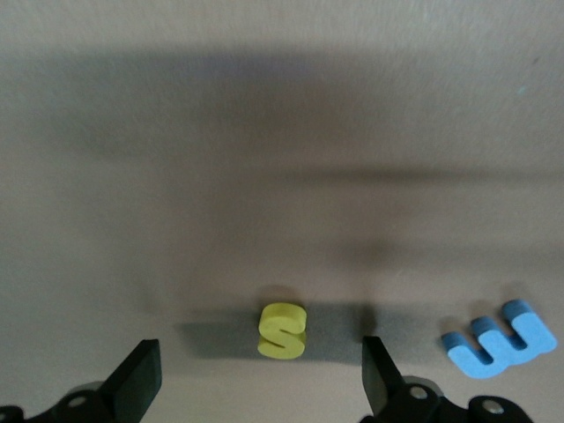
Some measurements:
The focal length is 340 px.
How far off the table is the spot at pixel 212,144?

0.0 cm

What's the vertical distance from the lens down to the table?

10.8 cm

